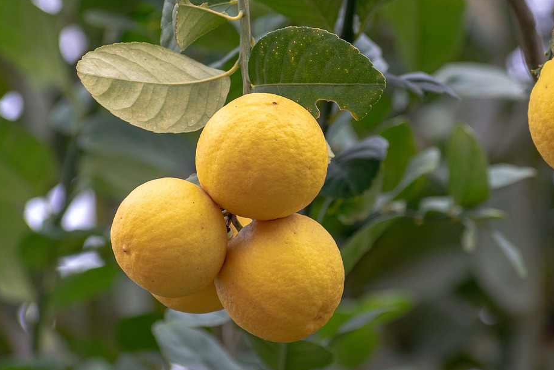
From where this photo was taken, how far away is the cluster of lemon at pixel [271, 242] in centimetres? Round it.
It's 56 centimeters away.

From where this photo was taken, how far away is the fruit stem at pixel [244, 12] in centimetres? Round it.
It's 56 centimeters away.

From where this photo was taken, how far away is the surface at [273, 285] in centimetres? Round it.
It's 56 centimeters away.

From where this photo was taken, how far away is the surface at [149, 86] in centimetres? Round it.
It's 58 centimeters away.

